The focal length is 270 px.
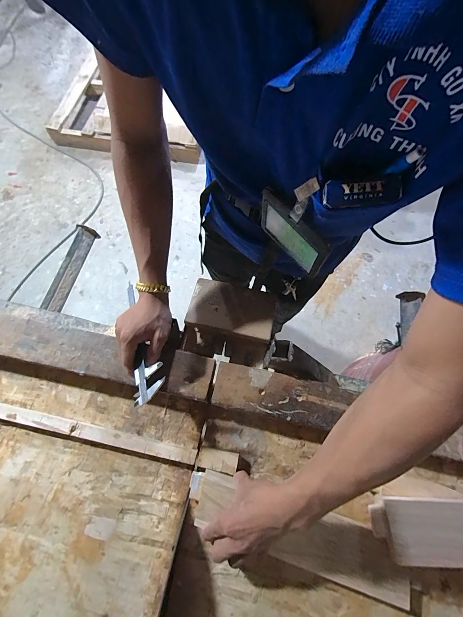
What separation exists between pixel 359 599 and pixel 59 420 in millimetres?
510

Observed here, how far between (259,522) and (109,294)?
1256 mm

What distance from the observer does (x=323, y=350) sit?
1235 millimetres

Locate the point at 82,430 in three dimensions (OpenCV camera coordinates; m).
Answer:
(-0.236, 0.194, 0.425)

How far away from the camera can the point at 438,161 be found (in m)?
0.17

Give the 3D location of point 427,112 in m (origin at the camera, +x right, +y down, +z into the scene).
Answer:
(0.116, -0.116, 0.159)

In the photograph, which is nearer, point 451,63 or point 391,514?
point 451,63

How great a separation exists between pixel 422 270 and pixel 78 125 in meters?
2.19

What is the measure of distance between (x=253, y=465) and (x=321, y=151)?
1.432 ft

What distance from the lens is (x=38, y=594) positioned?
0.37 m

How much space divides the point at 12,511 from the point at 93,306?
102.3 centimetres

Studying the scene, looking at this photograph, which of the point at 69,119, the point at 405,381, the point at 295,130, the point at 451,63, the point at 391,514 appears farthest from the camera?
the point at 69,119

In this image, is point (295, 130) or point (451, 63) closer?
point (451, 63)

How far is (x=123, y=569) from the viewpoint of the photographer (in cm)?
38.3

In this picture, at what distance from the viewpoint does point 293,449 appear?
17.26 inches

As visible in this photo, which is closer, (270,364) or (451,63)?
(451,63)

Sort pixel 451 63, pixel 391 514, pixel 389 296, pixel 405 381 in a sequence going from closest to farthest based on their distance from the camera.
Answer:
pixel 451 63, pixel 405 381, pixel 391 514, pixel 389 296

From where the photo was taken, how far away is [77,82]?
173.0 centimetres

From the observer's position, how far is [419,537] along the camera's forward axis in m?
0.37

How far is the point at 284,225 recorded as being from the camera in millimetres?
311

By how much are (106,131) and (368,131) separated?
6.028 feet

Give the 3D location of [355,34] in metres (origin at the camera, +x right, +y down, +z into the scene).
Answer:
(0.056, -0.125, 0.122)

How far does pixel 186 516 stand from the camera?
1.338 feet
